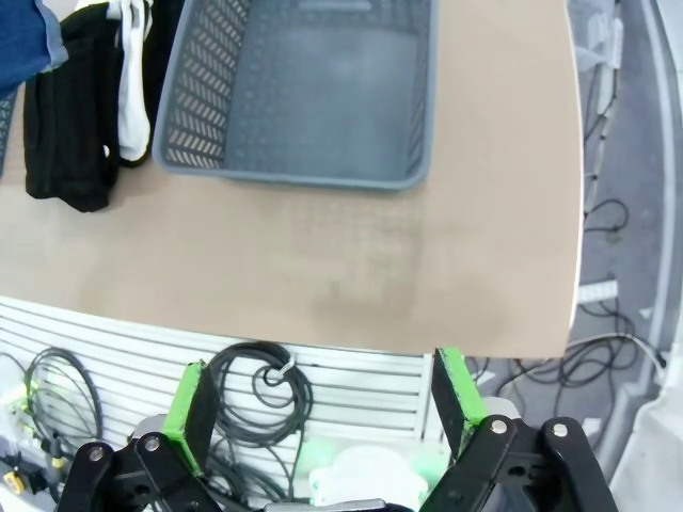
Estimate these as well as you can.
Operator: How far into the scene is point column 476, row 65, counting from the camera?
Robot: It's about 37.1cm away.
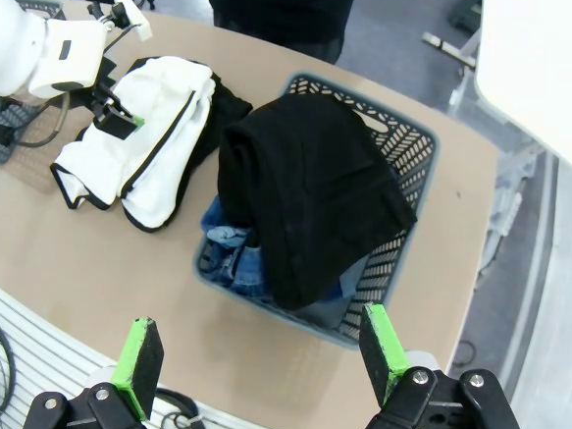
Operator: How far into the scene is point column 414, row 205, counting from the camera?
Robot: It's about 43.9cm away.
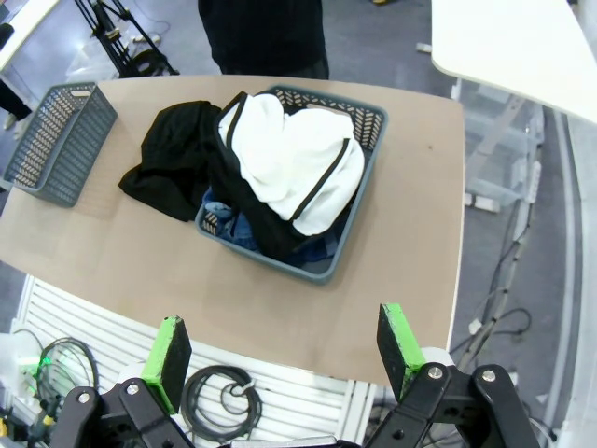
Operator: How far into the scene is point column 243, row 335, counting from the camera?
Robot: It's about 56.5cm away.
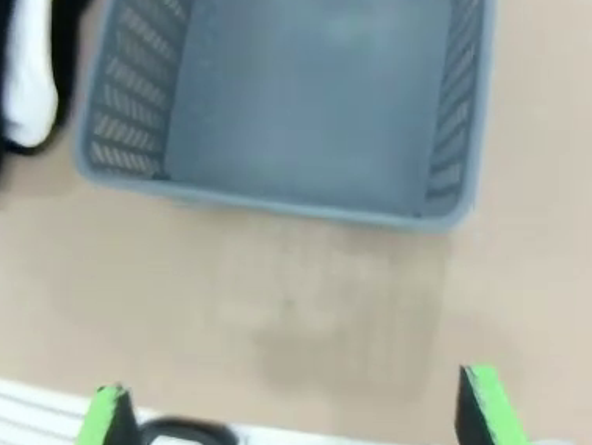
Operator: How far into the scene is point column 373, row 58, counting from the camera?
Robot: It's about 41.2cm away.
